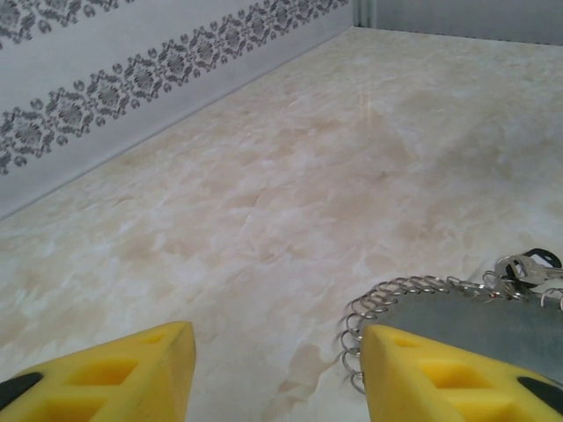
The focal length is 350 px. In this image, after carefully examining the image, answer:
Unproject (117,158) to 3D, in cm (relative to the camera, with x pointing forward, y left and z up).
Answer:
(51.1, 23.4, 8.2)

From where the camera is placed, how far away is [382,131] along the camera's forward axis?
1.401 ft

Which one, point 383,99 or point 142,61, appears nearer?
point 383,99

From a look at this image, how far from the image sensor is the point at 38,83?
17.77 inches

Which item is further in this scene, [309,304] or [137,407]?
[309,304]

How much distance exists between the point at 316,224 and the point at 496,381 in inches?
10.73

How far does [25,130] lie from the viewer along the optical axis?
18.18 inches

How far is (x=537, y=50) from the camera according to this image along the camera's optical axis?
19.74 inches

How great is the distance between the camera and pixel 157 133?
558mm

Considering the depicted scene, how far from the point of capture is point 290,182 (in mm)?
390

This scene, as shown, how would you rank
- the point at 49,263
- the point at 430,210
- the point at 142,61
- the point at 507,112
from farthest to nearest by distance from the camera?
the point at 142,61 → the point at 507,112 → the point at 49,263 → the point at 430,210

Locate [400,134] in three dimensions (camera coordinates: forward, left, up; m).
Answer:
(0.416, -0.151, 0.096)

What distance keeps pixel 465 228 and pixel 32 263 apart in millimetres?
440

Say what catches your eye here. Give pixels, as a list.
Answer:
- keyring (530,269)

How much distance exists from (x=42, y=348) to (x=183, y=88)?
0.44 metres

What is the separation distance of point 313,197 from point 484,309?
18.4 centimetres

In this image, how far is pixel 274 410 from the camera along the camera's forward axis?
222 mm

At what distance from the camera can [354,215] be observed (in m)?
0.33
